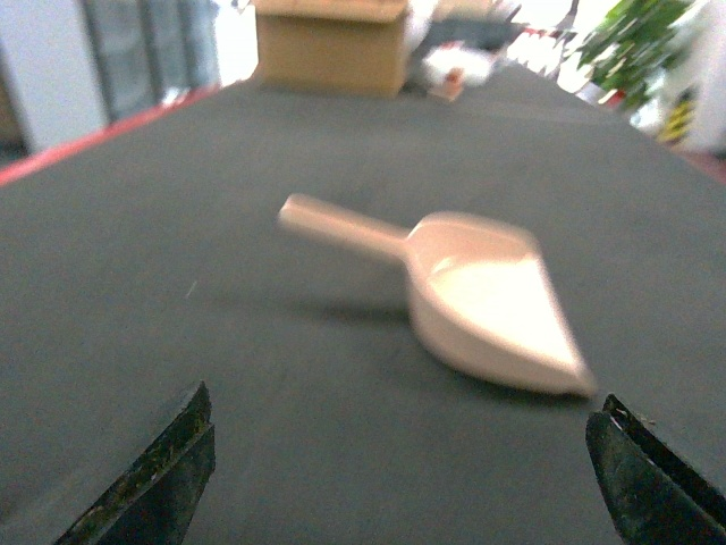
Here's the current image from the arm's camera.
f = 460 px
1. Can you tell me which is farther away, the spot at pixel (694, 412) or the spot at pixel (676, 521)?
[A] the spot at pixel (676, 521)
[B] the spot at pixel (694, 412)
[B]
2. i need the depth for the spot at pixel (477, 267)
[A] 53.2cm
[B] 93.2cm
[A]
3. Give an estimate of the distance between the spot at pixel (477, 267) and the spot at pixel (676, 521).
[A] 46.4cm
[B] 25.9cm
[A]
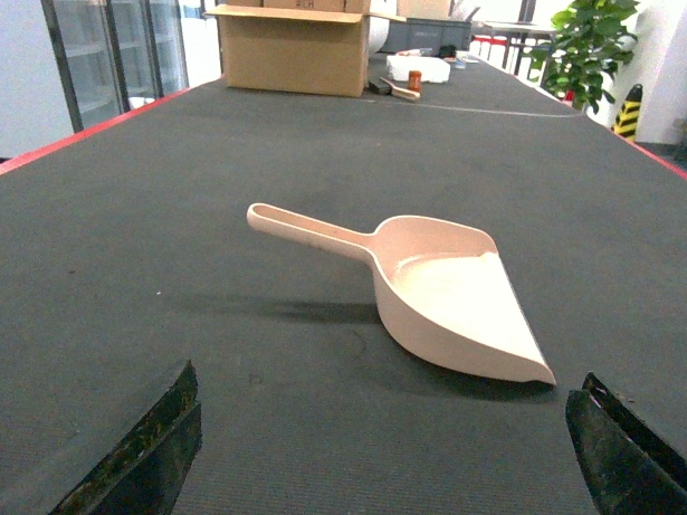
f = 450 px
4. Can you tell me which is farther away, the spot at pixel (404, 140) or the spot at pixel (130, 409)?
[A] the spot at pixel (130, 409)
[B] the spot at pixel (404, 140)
[B]
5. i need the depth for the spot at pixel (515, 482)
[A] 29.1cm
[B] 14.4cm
[A]
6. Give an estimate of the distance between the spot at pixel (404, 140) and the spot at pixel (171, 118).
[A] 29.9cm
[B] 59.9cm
[B]
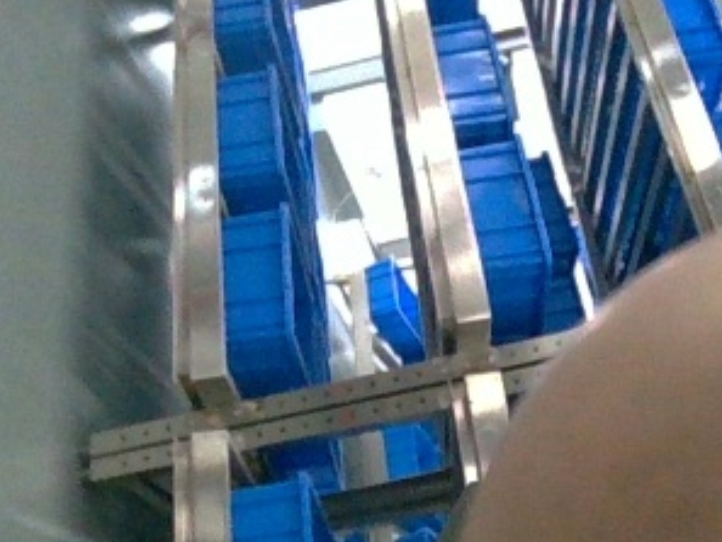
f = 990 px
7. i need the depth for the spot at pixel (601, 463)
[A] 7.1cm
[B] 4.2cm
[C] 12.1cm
[A]
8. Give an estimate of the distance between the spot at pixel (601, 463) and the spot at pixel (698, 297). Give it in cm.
1.5cm
